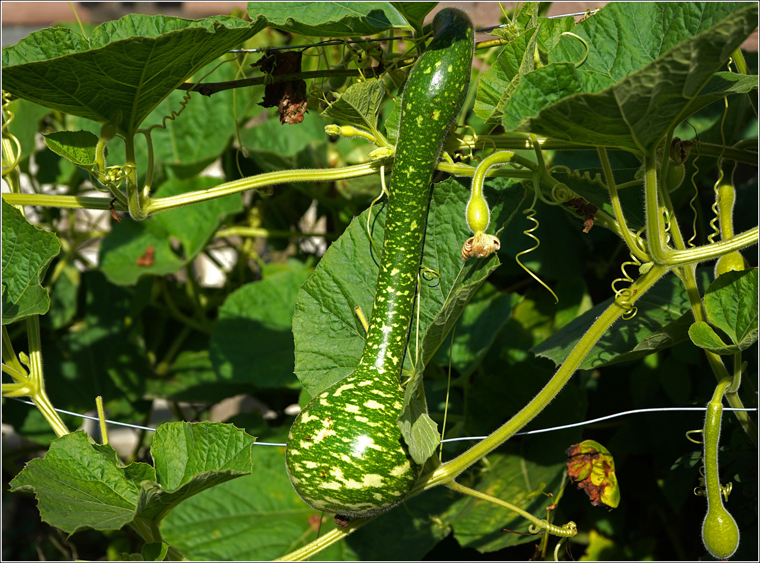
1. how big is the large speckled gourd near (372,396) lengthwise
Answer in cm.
38.6 centimetres, roughly.
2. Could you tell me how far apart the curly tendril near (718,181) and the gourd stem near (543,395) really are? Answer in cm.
About 22.3 centimetres.
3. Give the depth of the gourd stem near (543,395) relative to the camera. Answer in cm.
Depth: 70.3 centimetres.
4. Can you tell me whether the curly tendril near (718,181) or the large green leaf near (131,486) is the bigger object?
Looks like the large green leaf.
